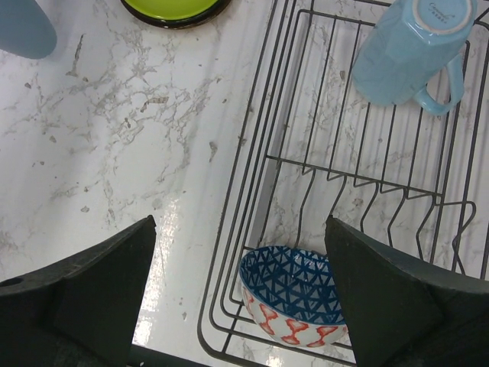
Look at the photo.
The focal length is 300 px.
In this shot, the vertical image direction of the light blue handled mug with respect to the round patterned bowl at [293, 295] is up.
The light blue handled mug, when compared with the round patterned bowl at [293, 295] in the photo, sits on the right.
